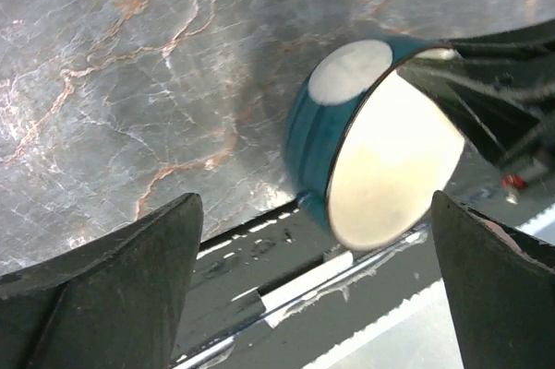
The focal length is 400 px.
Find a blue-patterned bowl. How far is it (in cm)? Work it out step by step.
Pixel: (372, 139)
Edge pixels: (362, 40), (384, 243)
Size in pixels = sqrt((384 - 362)**2 + (243 - 40)**2) = 204 px
Physical size ~ 10.8 cm
Depth = focal length * physical size / size in pixels = 400 * 10.8 / 204 = 21.2 cm
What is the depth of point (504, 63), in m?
0.173
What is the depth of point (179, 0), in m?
0.207
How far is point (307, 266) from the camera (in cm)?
27.1
